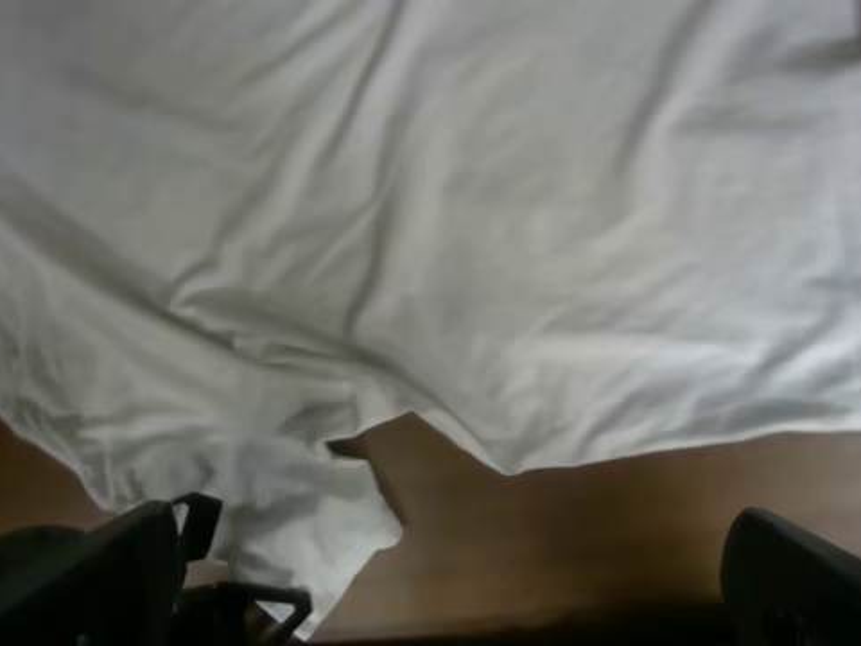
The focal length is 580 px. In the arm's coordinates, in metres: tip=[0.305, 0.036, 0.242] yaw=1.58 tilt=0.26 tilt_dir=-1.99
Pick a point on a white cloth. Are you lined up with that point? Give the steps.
White cloth: pixel (287, 221)
Spot straight below the gripper: (561, 248)
Offset right in the image: about -0.169 m
Offset up in the image: about 0.008 m
Image right, in the arm's axes = (cos(yaw), sin(yaw)) = (cos(1.58), sin(1.58)) = (-0.009, 1.000)
Image up, in the arm's axes = (-sin(yaw), cos(yaw)) = (-1.000, -0.009)
Move = offset right * image right + offset up * image up = -0.169 * (-0.009, 1.000) + 0.008 * (-1.000, -0.009) = (-0.006, -0.169) m
Target = tip + move = (0.305, 0.036) + (-0.006, -0.169) = (0.299, -0.133) m
Length of the move = sqrt((-0.006)^2 + (-0.169)^2) = 0.169 m
Lined up (within 0.02 m)? 0.169 >= 0.02, so no
